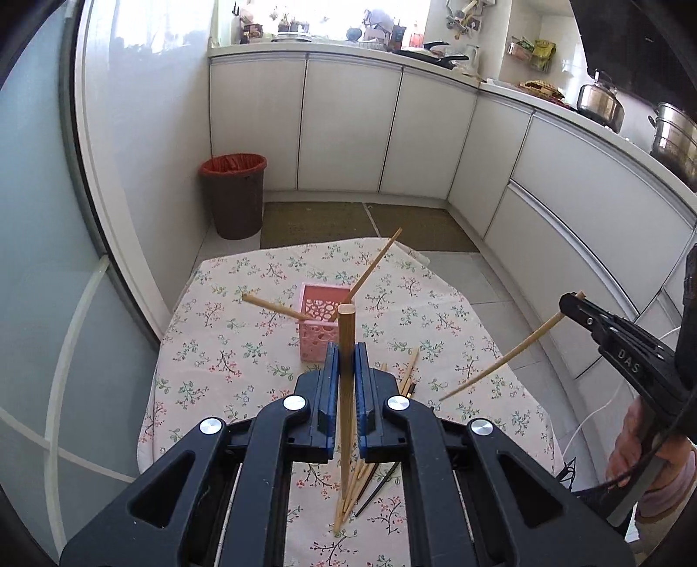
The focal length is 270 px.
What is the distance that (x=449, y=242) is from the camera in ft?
3.966

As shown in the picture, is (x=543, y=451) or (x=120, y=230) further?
(x=543, y=451)

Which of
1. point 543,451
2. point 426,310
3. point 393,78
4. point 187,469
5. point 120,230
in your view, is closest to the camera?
point 187,469

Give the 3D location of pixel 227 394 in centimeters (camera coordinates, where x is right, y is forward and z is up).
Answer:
(-17.9, 34.3, -16.0)

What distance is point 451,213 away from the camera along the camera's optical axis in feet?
4.574

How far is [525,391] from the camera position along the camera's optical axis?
1.292 ft

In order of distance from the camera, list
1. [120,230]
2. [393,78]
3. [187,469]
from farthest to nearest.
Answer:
[393,78], [120,230], [187,469]

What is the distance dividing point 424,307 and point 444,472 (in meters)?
0.492

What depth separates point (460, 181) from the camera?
1230 millimetres

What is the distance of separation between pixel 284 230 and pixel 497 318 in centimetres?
92.5

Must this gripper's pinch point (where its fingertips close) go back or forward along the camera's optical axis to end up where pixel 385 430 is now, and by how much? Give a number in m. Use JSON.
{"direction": "back", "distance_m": 0.063}

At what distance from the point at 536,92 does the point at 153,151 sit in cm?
161.7

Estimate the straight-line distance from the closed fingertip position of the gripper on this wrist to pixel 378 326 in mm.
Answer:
353

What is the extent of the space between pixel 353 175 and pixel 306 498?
123.7cm

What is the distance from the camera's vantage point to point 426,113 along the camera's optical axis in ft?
3.304

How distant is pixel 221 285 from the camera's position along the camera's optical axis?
49.2cm

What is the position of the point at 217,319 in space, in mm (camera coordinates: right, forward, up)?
(-234, 438, -61)

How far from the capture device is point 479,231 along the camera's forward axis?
1.132 m

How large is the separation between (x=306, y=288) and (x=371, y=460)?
337mm

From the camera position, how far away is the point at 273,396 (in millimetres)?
355

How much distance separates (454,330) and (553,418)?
1.924 ft

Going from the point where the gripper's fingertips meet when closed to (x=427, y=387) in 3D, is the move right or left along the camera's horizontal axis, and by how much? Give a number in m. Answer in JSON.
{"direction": "right", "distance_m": 0.127}

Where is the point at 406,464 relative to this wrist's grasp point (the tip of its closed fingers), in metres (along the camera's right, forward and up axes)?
(0.016, -0.070, -0.014)

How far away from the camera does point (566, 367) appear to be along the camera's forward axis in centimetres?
66.8

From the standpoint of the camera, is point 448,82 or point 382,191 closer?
point 448,82

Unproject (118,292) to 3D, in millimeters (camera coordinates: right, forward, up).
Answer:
(-344, 292, -10)

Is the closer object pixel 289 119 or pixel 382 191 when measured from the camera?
pixel 289 119
